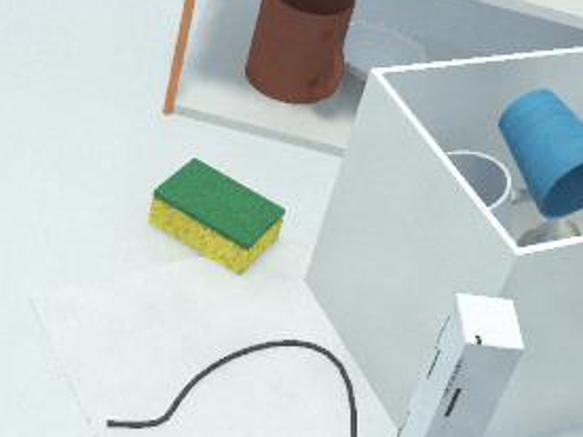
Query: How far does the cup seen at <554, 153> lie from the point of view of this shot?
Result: 93.6 cm
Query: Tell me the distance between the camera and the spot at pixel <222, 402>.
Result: 97.0 cm
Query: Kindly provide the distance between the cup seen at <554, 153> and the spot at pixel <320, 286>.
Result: 23.4 cm
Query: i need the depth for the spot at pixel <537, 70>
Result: 102.3 cm
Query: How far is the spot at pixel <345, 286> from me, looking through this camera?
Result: 102.5 cm
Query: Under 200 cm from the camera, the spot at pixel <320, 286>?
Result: yes
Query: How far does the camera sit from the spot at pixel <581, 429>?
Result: 102.8 cm
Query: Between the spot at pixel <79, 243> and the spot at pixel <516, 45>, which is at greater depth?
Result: the spot at pixel <516, 45>
